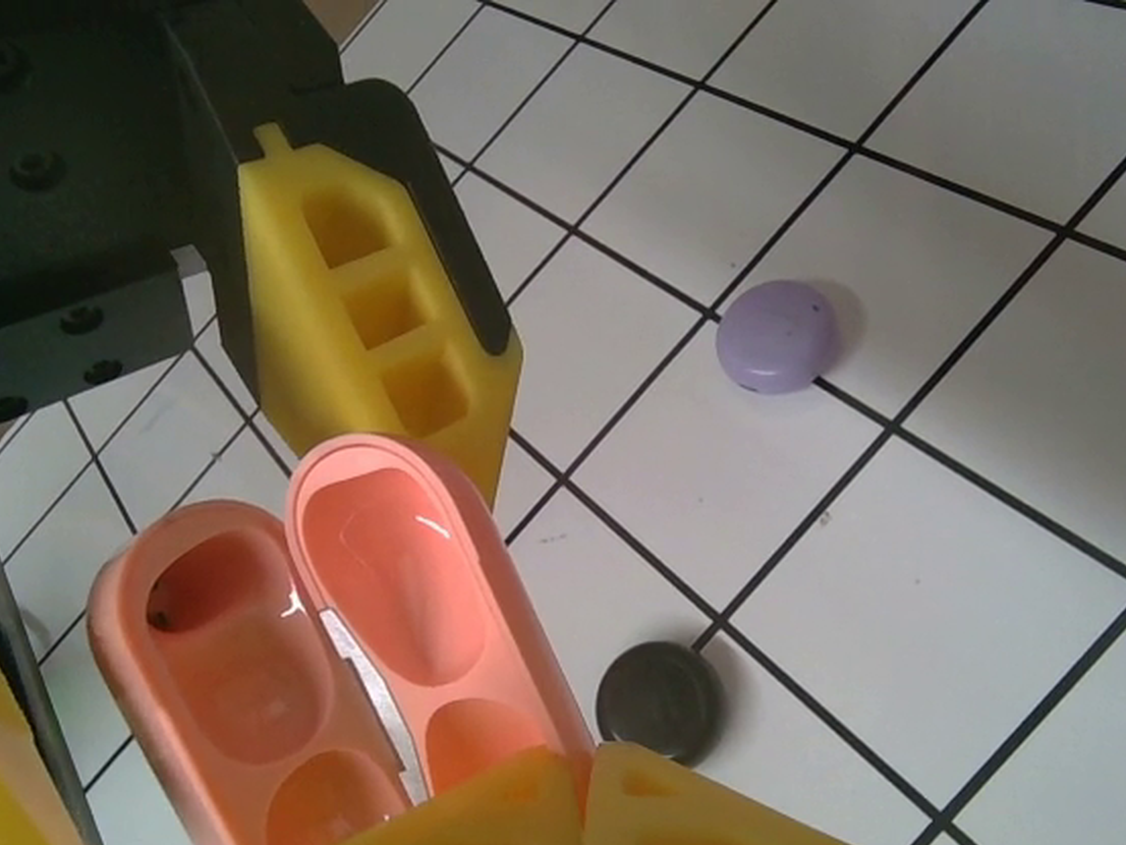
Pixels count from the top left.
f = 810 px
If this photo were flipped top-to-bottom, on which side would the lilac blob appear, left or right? Right.
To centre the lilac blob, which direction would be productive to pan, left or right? Right.
